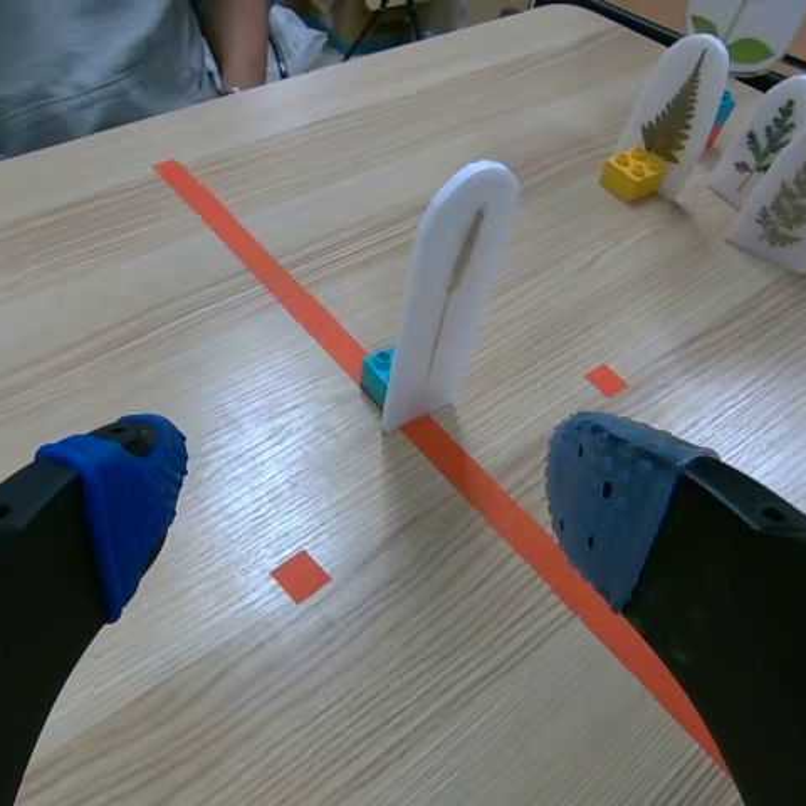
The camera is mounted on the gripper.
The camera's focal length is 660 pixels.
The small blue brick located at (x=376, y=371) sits 35.4 cm from the camera.
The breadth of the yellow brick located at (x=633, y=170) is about 4.4 cm.
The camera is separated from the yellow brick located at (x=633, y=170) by 48.6 cm.
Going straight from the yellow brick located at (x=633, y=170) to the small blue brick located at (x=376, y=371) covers 29.1 cm.
